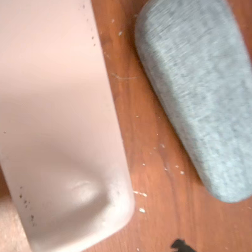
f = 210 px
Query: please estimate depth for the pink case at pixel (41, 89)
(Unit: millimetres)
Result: That's 92 millimetres.
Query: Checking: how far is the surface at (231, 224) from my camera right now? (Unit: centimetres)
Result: It's roughly 23.3 centimetres from the lens.
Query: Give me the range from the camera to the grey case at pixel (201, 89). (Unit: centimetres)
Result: I'd say 15.3 centimetres.
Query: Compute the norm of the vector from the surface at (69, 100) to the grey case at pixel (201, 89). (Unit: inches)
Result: ~3.6 inches
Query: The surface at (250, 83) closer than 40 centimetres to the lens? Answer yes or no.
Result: yes
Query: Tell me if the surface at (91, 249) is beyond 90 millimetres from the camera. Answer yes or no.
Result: yes
